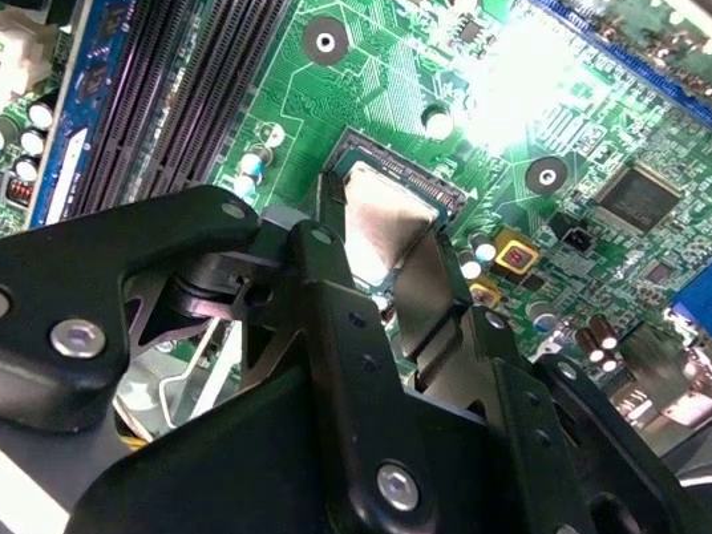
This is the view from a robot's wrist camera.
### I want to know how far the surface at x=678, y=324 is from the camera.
18.5 cm

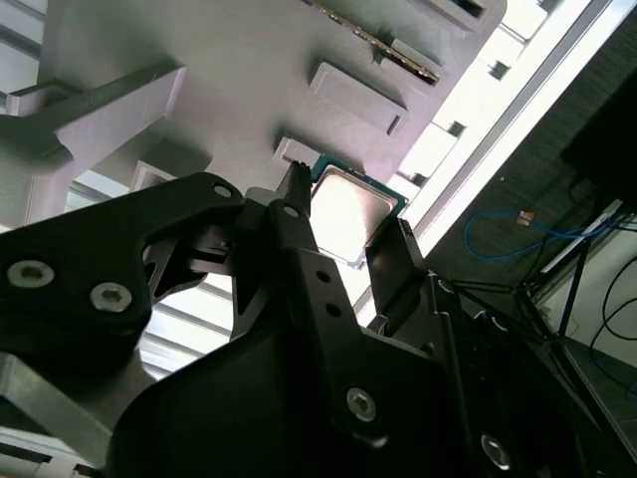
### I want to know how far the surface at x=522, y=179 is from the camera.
116.3 cm

